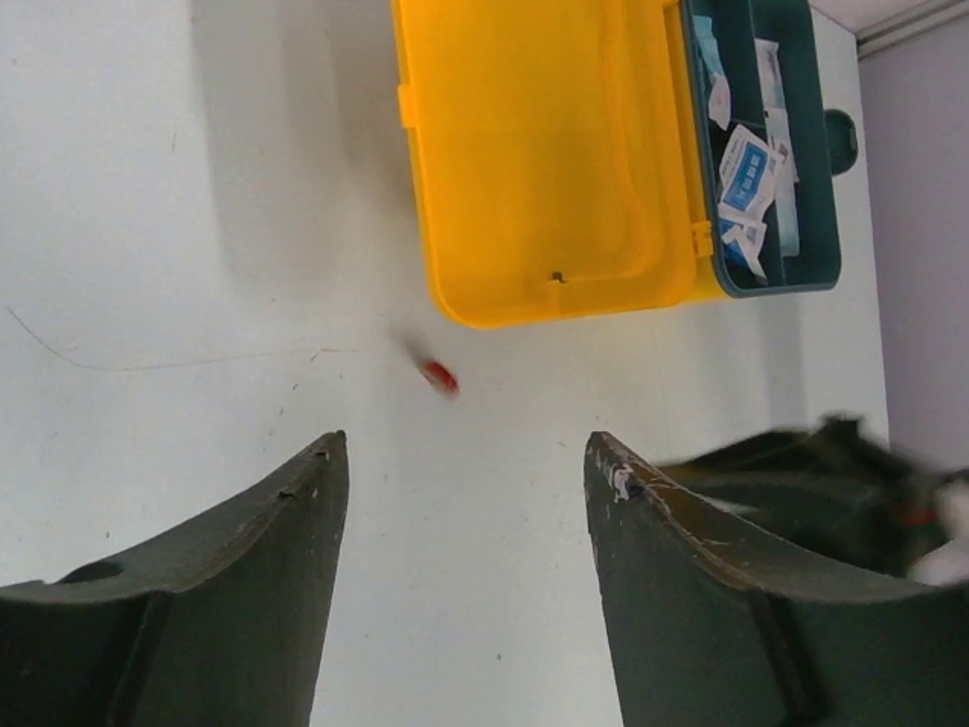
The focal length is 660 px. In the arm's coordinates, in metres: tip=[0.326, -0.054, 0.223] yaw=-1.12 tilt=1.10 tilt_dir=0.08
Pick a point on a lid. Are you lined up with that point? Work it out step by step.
Lid: at (540, 95)
Where the gripper would land if lowered vertically: (216, 441)
Offset right in the image: about 0.143 m
Offset up in the image: about 0.188 m
Image right, in the arm's axes = (cos(yaw), sin(yaw)) = (cos(-1.12), sin(-1.12)) = (0.436, -0.900)
Image up, in the arm's axes = (-sin(yaw), cos(yaw)) = (0.900, 0.436)
Move = offset right * image right + offset up * image up = 0.143 * (0.436, -0.900) + 0.188 * (0.900, 0.436) = (0.232, -0.047) m
Target = tip + move = (0.326, -0.054) + (0.232, -0.047) = (0.558, -0.101) m
Length of the move = sqrt(0.232^2 + (-0.047)^2) = 0.237 m
Lined up (within 0.02 m)? 0.237 >= 0.02, so no
